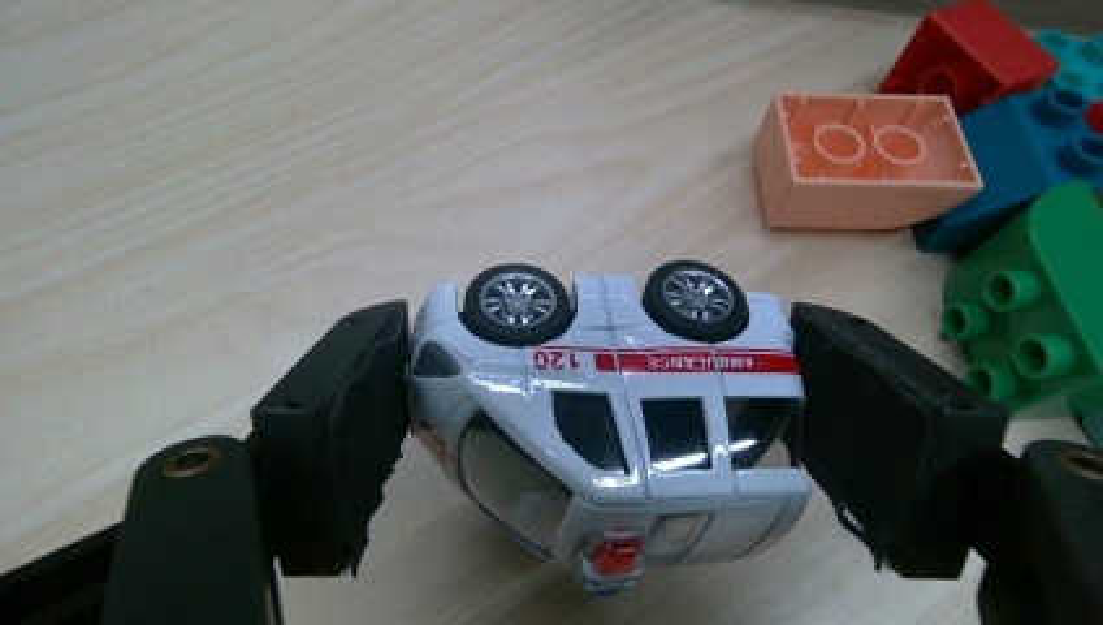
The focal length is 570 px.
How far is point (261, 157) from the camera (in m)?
0.178
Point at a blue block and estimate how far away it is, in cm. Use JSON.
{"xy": [1028, 141], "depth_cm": 14.1}
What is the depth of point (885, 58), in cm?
19.5
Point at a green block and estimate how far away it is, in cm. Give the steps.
Position in the image: (1028, 305)
Edge pixels: (1022, 212), (1022, 407)
Span in the image = 407 - 212 = 195 px
Actual span ~ 4.5 cm
Depth = focal length * actual span / span in the image = 570 * 4.5 / 195 = 13.2 cm
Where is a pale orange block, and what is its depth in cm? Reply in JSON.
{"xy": [864, 165], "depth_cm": 15.0}
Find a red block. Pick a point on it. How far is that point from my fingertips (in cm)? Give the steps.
Where the fingertips would meet: at (599, 350), depth ~ 11.4 cm
Red block: at (971, 53), depth ~ 15.2 cm
Ahead = object depth - fingertip depth = 15.2 - 11.4 = 3.8 cm
Right of the fingertips ~ 10.4 cm
Down from the fingertips ~ -7.8 cm
Straight-line distance = sqrt(ahead**2 + right**2 + down**2) = sqrt(3.8**2 + 10.4**2 + (-7.8)**2) = 13.5 cm
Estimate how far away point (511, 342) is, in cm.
8.1
